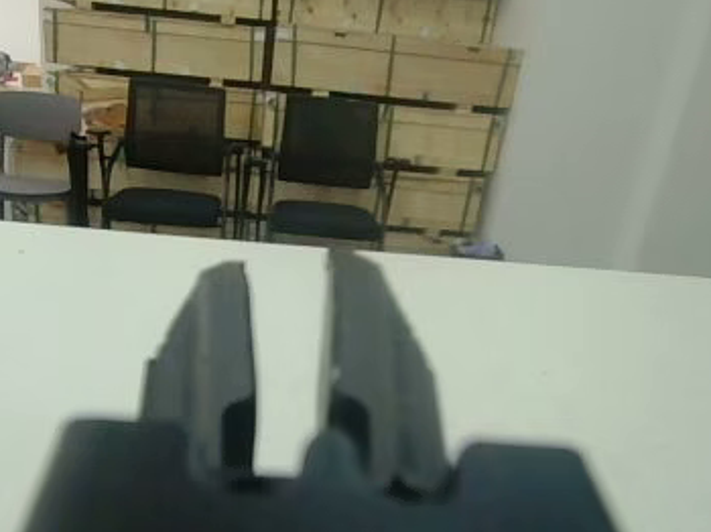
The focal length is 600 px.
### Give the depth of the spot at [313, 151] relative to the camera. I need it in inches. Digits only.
106.0

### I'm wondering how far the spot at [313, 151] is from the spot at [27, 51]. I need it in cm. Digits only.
239.0

